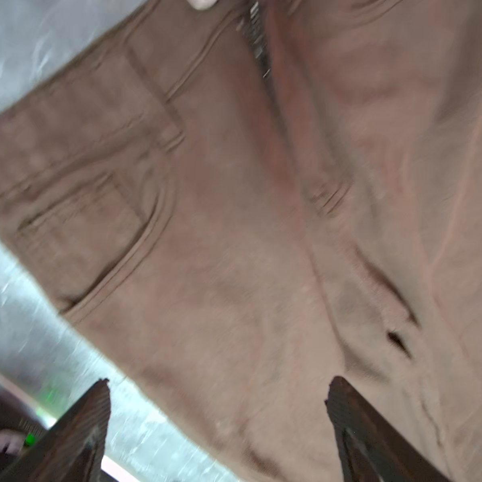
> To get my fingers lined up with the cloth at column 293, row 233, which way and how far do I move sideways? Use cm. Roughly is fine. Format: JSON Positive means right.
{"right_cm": 6}
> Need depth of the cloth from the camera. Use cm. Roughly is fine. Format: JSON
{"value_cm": 21}
